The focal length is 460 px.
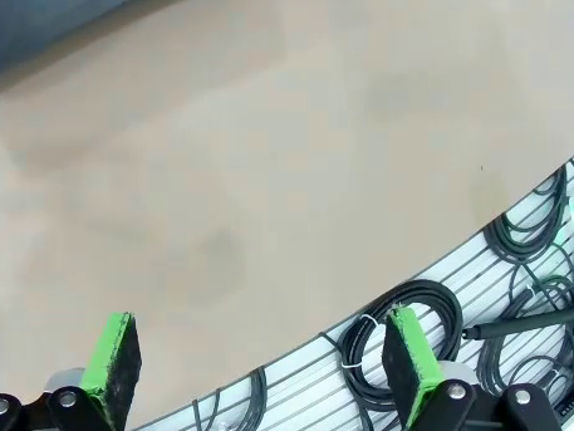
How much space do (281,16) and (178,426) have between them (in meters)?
0.464

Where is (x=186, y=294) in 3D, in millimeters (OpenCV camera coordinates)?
(-75, 60, 333)

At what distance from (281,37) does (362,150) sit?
0.106m

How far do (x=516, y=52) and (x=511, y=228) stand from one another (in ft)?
0.930

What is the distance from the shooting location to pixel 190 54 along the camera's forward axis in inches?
11.78

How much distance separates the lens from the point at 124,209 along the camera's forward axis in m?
0.308

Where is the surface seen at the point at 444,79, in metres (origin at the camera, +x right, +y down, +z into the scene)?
(0.135, -0.113, 0.357)

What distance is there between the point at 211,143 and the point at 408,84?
0.545 ft

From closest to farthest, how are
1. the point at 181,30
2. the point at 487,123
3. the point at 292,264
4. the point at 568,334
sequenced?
the point at 181,30 < the point at 292,264 < the point at 487,123 < the point at 568,334

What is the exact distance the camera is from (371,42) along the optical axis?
13.14 inches

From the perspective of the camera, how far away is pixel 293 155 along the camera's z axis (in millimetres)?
334

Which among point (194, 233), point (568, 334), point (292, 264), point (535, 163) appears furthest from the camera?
point (568, 334)

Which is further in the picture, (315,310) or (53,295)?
(315,310)

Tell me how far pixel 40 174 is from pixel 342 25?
249 mm

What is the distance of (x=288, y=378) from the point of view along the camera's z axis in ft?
1.759

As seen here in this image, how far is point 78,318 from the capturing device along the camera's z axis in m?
0.314

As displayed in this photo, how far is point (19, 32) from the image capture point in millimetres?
211

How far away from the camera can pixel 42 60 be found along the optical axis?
270 millimetres

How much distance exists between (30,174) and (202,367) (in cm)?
20.1

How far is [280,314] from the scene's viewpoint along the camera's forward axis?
0.358m

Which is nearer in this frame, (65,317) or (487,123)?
(65,317)

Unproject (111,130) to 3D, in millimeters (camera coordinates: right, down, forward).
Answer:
(-122, -59, 295)

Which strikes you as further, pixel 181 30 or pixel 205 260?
pixel 205 260
